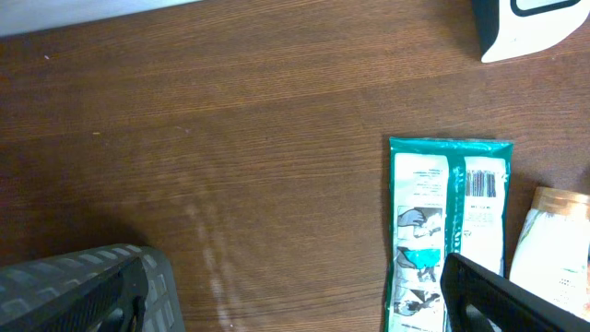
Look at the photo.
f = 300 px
Judging by the picture, is the gripper right of the barcode or left of it?
a. right b. left
Answer: b
Which horizontal side of the robot's hand does the green packet occupy in the photo?
a. right b. left
Answer: a
